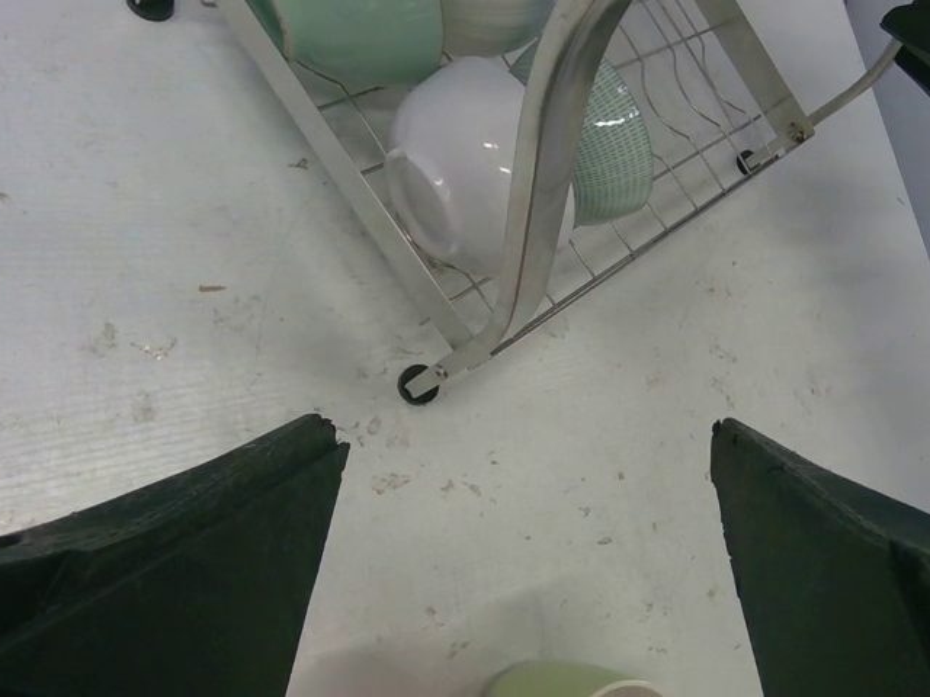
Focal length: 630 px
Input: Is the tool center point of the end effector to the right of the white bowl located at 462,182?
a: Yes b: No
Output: a
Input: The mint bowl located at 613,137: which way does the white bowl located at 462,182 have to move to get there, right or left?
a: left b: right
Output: b
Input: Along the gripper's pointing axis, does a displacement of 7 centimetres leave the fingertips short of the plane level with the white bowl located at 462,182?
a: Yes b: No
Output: a
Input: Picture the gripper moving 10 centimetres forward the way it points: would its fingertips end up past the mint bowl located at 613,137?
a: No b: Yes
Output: a
